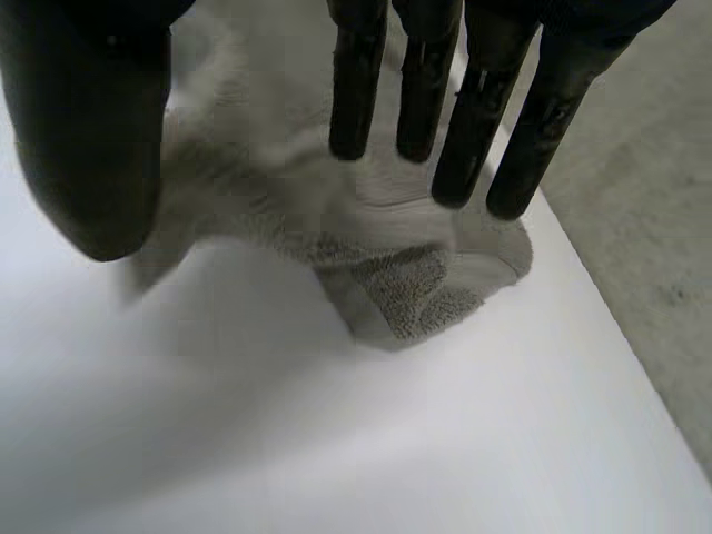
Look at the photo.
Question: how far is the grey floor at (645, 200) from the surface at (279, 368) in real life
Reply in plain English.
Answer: The distance from the surface at (279, 368) to the grey floor at (645, 200) is 21 inches.

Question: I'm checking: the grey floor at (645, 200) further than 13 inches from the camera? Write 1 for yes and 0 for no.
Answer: 1

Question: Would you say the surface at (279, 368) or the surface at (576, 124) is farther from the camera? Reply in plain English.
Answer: From the camera's viewpoint, the farther of the surface at (279, 368) and the surface at (576, 124) is the surface at (576, 124).

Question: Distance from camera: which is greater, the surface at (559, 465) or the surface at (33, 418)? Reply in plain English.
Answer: Looking at the surface at (559, 465) and the surface at (33, 418), the one further back is the surface at (559, 465).

